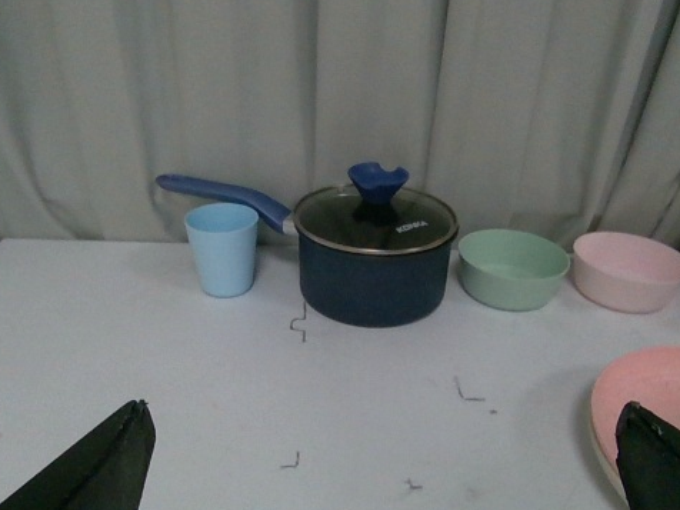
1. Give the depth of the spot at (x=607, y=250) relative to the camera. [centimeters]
69.1 centimeters
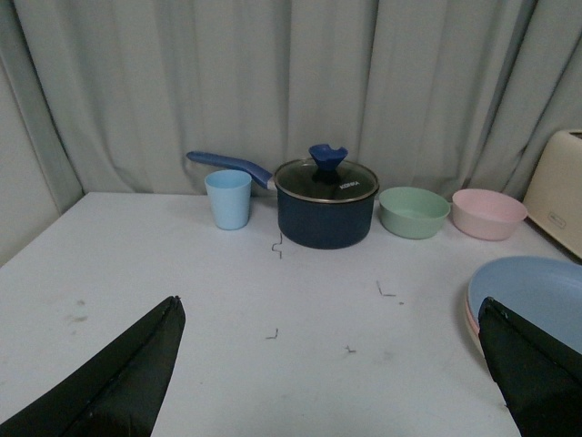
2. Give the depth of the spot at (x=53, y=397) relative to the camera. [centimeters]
6.4 centimeters
